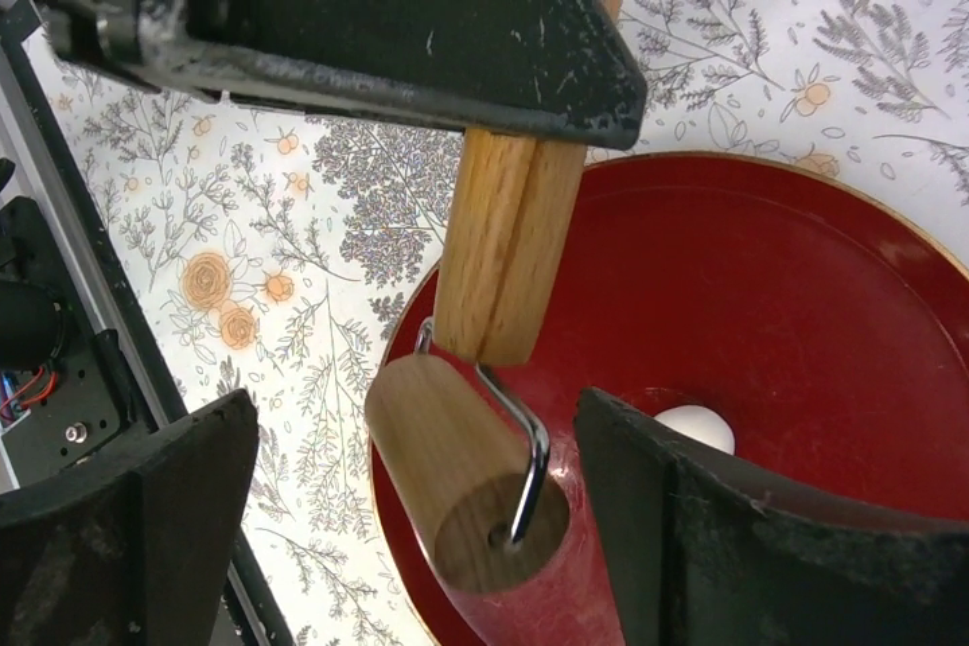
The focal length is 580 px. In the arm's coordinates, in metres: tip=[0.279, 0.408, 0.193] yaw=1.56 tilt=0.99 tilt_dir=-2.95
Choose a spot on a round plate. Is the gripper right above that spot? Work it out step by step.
Round plate: at (759, 302)
Where the gripper would land: (415, 401)
Gap right in the image ≈ 0.123 m
Gap up in the image ≈ 0.042 m
Image right, in the arm's axes = (cos(yaw), sin(yaw)) = (cos(1.56), sin(1.56)) = (0.011, 1.000)
Image up, in the arm's axes = (-sin(yaw), cos(yaw)) = (-1.000, 0.011)
Move = gap right · image right + gap up · image up = 0.123 · (0.011, 1.000) + 0.042 · (-1.000, 0.011) = (-0.041, 0.123) m
Goal = tip + move = (0.279, 0.408) + (-0.041, 0.123) = (0.238, 0.531) m
Length of the move = √((-0.041)² + 0.123²) = 0.130 m
Lined up (within 0.02 m)? 0.130 ≥ 0.02, so no
